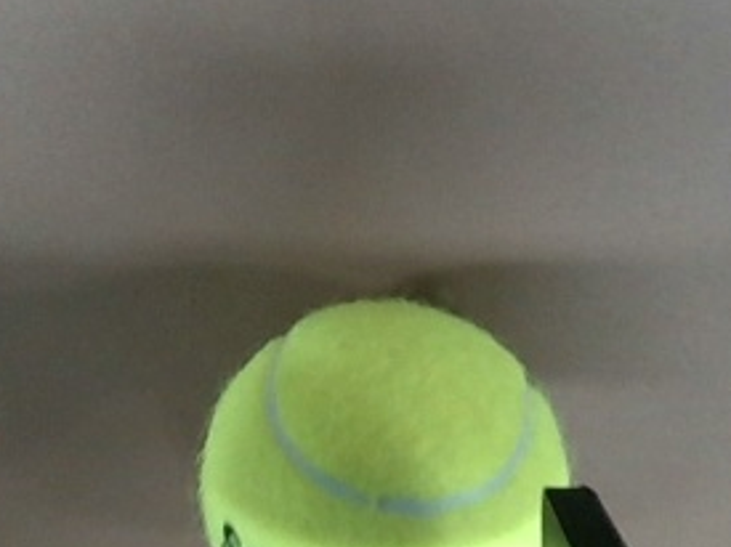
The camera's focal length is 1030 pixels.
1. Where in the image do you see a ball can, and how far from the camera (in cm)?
The camera can't see the ball can from here.
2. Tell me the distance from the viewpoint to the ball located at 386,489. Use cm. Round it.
17 cm
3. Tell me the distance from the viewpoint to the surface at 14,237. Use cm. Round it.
22 cm
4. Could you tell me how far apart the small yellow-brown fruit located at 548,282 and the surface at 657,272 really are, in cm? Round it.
I don't see a small yellow-brown fruit.
